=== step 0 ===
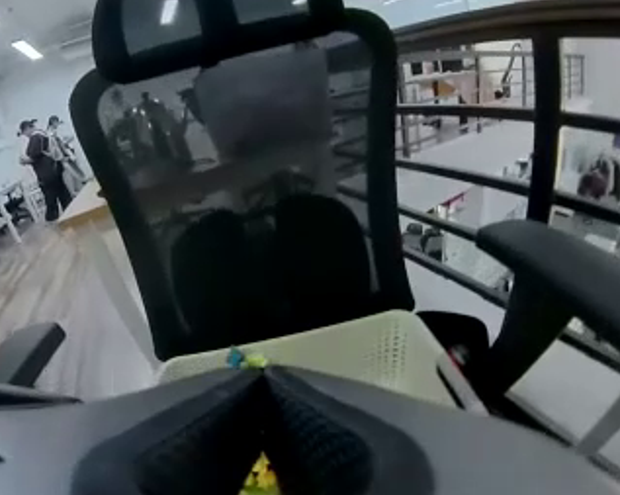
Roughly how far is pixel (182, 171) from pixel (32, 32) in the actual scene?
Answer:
5.12 m
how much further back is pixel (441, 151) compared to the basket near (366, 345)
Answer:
2.26 m
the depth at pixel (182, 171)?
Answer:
0.40 m
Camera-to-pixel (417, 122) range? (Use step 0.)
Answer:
2.72 m
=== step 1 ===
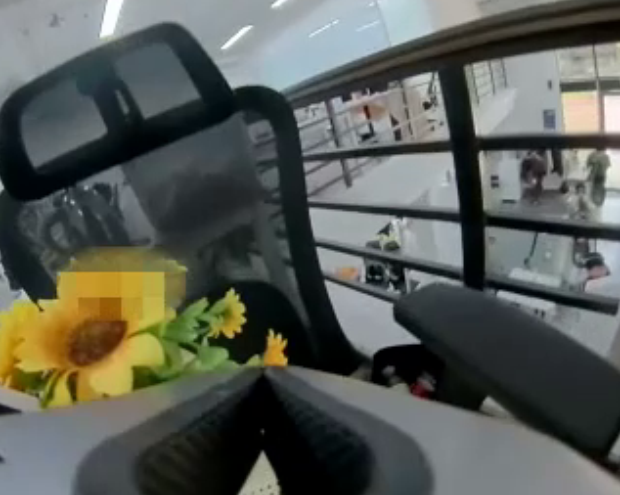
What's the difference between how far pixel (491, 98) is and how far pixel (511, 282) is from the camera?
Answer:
3.74 m
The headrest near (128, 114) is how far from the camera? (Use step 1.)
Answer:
0.35 m
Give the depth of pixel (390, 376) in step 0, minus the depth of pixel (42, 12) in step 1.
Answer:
-1.37 m
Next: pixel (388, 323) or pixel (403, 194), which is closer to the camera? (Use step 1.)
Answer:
pixel (388, 323)
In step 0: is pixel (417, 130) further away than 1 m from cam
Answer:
yep
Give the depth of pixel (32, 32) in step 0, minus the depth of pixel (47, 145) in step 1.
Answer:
2.10 m
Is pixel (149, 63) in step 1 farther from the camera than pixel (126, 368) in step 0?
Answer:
nope
